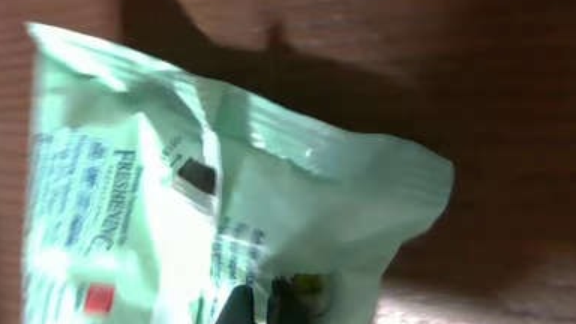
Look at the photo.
**How far does the camera sit from pixel 555,266? [millimeters]**
91 millimeters

**What's the as-the-crow-flies distance from pixel 324,138 to pixel 488,177? [millimeters]**
31 millimeters

**Pixel 327,296 is how far from the camera? [millimeters]**
102 millimeters

**What depth would a depth sensor at the camera report for pixel 531,102? [millimeters]**
86 millimeters

**Guess how far pixel 278,2 is from the lens. [millimeters]**
98 millimeters

**Using depth, how far is pixel 278,2 from pixel 77,102? [millimeters]**
53 millimeters

**In three-dimensional space, how far apart are pixel 327,296 and pixel 531,102? [millimeters]**
53 millimeters

**depth from camera for pixel 324,138
[millimeters]**
98 millimeters

